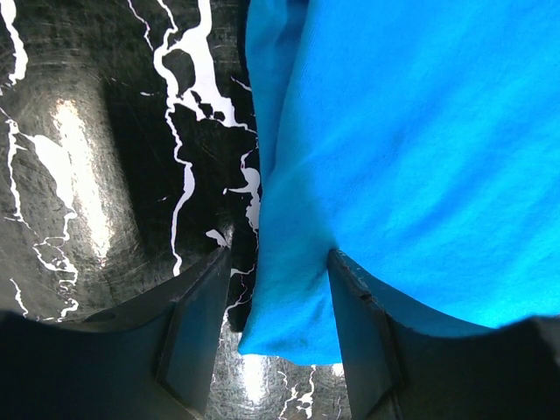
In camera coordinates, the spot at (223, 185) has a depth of 138 millimeters.
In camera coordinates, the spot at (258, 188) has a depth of 143 millimeters.
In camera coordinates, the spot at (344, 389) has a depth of 227 millimeters.
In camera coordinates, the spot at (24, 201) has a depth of 118 millimeters.
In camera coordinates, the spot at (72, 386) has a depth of 46 millimeters.
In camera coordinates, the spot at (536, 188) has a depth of 151 millimeters.
